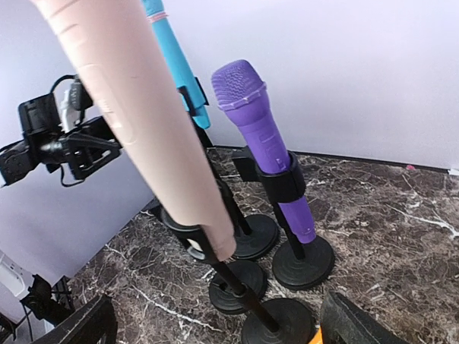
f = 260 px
### Sorting objects by depth in ascending order, with depth measured from the camera, which comes last, the purple microphone at (238, 87) or the blue microphone at (195, 102)?
the blue microphone

### Which would a tape measure from the camera show a smaller reading for, the purple microphone at (238, 87) or the blue microphone at (195, 102)?
the purple microphone

